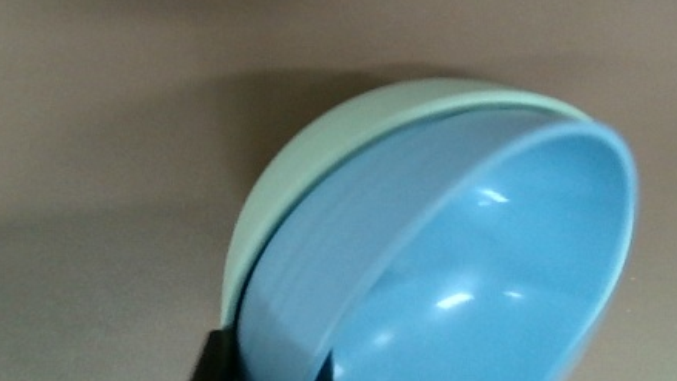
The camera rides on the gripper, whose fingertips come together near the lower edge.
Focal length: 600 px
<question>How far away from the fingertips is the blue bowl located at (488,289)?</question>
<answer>3.5 inches</answer>
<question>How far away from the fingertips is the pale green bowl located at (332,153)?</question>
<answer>2.5 inches</answer>
